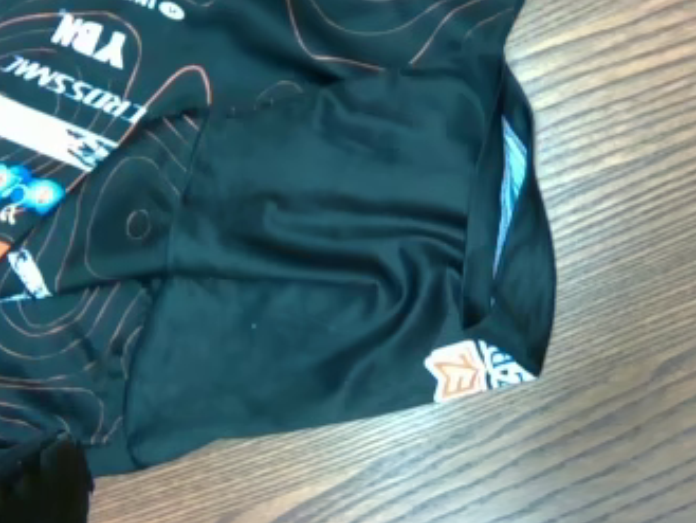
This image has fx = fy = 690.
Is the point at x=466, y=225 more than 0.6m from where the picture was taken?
no
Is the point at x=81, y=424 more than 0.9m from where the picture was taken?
no
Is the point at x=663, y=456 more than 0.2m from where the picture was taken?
yes
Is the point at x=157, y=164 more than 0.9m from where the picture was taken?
no
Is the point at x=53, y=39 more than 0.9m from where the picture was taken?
no
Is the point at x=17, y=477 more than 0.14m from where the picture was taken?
no
